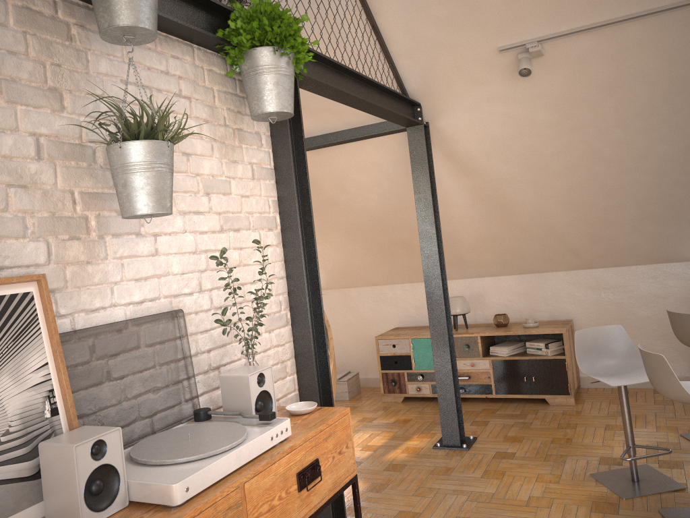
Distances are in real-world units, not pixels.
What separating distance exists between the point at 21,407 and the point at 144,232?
680 mm

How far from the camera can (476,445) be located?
14.1ft

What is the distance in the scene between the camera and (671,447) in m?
3.87

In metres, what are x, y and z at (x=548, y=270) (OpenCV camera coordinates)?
(1.91, 0.35, 5.60)

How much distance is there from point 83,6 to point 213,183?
739mm

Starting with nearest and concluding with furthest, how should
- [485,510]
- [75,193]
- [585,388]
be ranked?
1. [75,193]
2. [485,510]
3. [585,388]

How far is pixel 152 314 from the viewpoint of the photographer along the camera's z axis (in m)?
1.88

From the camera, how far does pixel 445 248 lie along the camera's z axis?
5.65 metres

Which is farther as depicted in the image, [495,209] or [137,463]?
[495,209]

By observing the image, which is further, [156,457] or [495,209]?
[495,209]

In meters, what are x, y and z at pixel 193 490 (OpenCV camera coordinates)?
(-0.36, 0.61, 1.42)

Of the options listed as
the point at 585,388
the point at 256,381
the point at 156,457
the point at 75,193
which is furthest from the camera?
the point at 585,388

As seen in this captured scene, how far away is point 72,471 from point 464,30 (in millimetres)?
3367

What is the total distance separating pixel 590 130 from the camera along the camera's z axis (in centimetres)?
422

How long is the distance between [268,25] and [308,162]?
9.50 ft

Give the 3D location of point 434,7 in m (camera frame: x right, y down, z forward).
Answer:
(0.56, -1.41, 3.71)

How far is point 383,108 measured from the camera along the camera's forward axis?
146 inches

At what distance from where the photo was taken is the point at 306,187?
9.00 ft

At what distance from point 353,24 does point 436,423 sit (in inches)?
126

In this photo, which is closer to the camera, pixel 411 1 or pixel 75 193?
pixel 75 193

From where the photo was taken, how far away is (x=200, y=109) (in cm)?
226

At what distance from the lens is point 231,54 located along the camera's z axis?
2292 millimetres

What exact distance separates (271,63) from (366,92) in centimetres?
140
